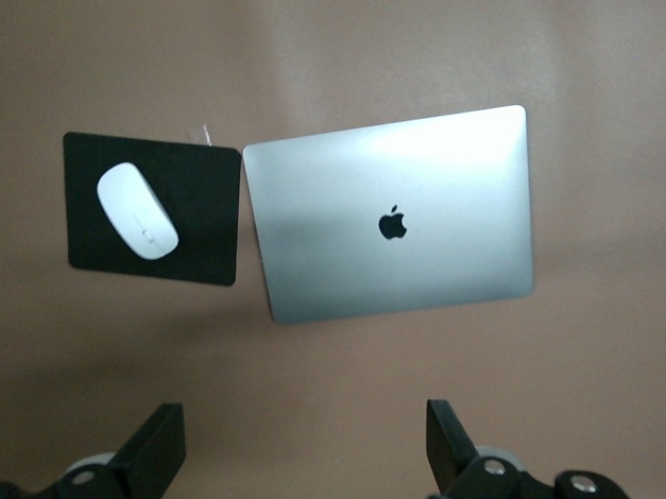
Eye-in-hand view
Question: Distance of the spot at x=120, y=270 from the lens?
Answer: 49.5 cm

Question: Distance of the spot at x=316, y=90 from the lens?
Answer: 44.3 cm

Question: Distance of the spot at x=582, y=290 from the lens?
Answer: 47.1 cm

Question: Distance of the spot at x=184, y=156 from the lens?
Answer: 46.4 cm

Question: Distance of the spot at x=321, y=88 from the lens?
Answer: 44.3 cm

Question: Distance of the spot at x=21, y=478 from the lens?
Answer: 56.6 cm

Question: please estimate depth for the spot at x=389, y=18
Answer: 42.5 cm

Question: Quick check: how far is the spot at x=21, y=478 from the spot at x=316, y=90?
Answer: 65.2 cm

